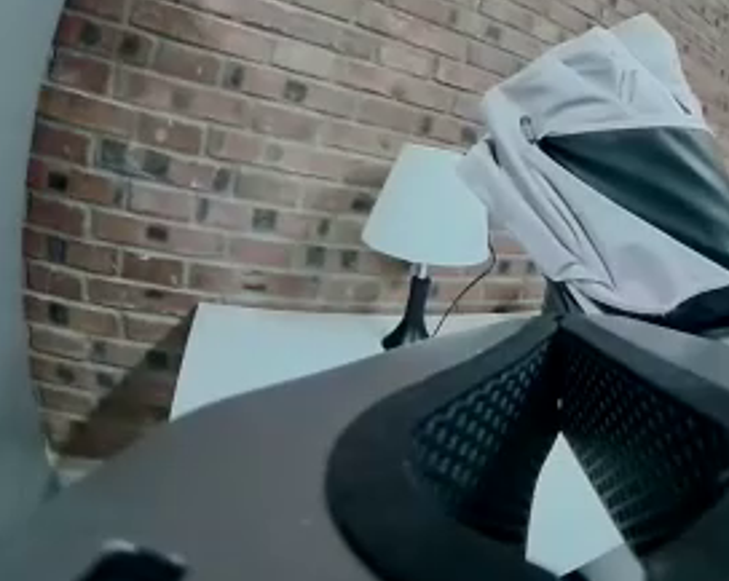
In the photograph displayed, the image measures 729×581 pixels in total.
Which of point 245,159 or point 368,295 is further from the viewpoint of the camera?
point 368,295

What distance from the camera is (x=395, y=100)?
74.5 cm

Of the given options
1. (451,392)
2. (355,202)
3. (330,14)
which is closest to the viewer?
(451,392)

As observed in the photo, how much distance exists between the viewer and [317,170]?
76.9cm

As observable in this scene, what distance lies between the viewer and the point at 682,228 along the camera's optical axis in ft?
0.313

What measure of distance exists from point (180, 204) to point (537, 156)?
740mm

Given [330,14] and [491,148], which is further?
[330,14]

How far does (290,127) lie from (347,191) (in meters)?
0.160

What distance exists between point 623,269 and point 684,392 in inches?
2.02

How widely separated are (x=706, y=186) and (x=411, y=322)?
2.230 ft

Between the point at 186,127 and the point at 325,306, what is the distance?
416 millimetres

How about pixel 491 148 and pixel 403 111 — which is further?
pixel 403 111

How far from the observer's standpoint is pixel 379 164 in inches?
31.17

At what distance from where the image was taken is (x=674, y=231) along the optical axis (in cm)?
9.7

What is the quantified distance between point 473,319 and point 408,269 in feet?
0.636

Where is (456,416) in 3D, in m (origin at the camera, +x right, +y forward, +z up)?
(0.017, 0.085, -0.026)

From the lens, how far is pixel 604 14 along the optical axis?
2.449 ft

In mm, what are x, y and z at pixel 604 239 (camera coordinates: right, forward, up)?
(69, 107, 11)

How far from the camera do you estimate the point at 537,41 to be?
74.6cm

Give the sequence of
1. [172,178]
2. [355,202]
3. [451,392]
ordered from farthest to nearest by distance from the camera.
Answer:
[355,202]
[172,178]
[451,392]

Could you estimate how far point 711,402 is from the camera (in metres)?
0.060

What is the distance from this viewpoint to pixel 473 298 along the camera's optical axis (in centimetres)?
97.1

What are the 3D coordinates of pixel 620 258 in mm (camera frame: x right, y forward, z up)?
(73, 106, 5)
